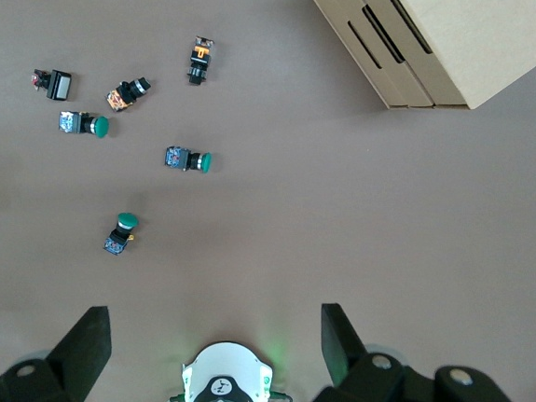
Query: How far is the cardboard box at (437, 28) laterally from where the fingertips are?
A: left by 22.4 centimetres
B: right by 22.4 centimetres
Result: B
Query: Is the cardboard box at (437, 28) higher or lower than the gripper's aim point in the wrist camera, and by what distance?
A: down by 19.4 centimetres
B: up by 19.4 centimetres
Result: B
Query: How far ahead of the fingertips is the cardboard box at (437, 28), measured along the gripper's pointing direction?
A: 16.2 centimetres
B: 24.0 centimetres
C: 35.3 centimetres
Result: B
